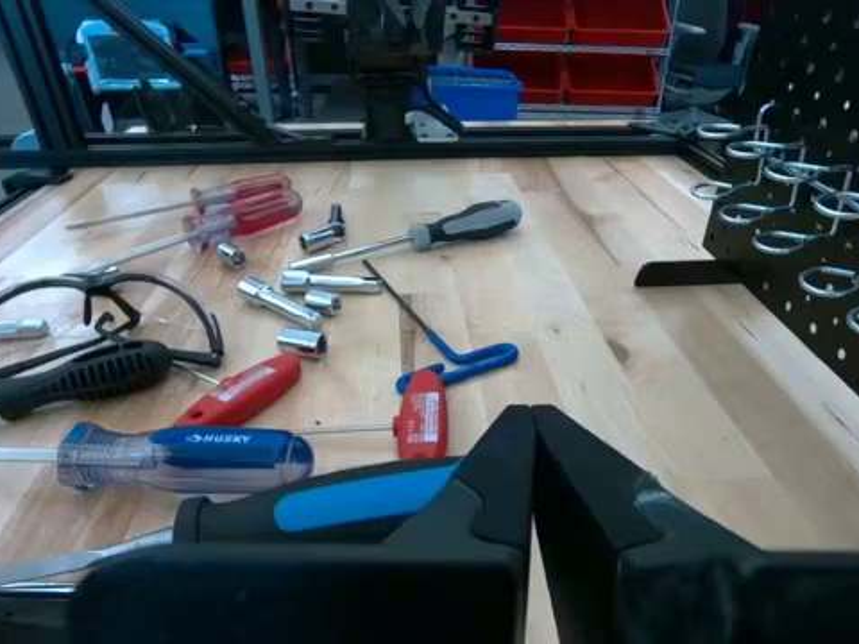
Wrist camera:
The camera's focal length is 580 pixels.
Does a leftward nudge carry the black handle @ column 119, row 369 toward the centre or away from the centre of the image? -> away from the centre
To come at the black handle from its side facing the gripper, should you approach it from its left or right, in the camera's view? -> right
